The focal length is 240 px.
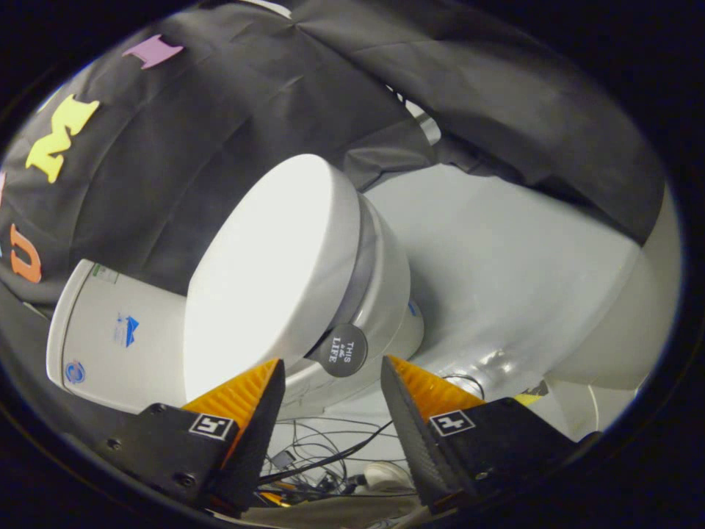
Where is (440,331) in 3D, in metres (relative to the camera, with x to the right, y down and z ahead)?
(0.206, 0.176, 0.502)

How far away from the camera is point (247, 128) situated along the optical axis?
0.71m

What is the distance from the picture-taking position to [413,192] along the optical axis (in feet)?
2.52

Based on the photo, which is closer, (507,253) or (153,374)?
(153,374)

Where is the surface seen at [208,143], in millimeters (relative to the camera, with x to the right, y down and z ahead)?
(-536, -540, 665)

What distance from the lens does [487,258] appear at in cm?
51.8

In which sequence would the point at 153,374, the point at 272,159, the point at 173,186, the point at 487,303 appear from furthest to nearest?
the point at 272,159 > the point at 173,186 > the point at 487,303 > the point at 153,374

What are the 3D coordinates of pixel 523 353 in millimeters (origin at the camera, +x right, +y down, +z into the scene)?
(369, 210, 367)

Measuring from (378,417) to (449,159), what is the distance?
960 millimetres

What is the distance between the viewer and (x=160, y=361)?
1.044 ft

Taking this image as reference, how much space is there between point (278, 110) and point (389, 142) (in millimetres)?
466

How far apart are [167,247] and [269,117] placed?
76.9cm

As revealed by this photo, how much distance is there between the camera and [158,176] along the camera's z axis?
606 mm

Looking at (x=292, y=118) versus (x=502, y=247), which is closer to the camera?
(x=502, y=247)

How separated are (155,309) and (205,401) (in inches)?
19.74

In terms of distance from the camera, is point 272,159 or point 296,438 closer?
point 296,438

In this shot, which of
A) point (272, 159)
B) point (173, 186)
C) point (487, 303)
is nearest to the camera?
point (487, 303)

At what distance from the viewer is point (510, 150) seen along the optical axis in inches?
16.09

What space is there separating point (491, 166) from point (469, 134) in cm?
14.3

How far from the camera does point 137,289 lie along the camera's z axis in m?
0.39

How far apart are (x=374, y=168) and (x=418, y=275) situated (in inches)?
22.85

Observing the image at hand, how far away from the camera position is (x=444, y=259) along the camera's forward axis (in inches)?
23.24

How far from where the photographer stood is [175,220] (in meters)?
0.77
